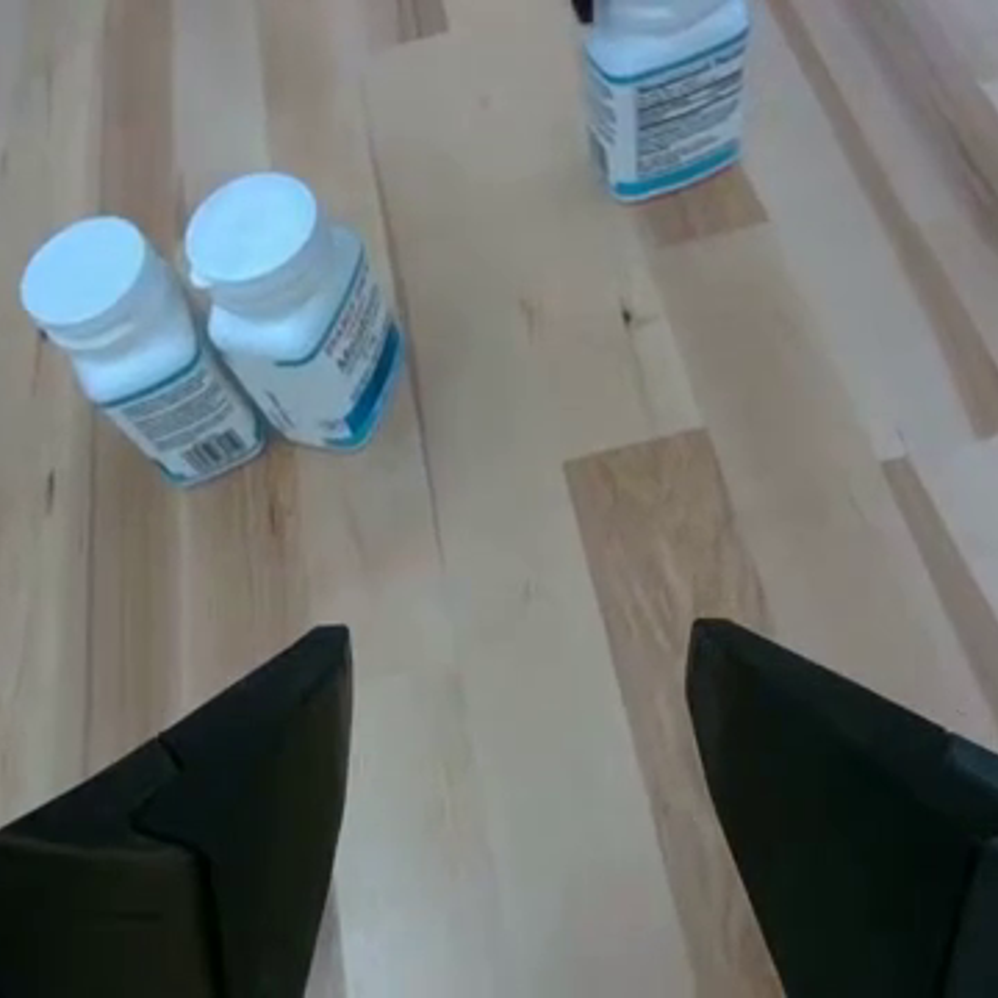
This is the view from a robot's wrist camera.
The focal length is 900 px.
From the look of it, the white bottle at column 103, row 300 is 24.5 centimeters from the camera.
The physical width of the white bottle at column 103, row 300 comes out to 3.9 centimeters.
A ruler laid along the white bottle at column 103, row 300 would read about 9.0 centimeters.
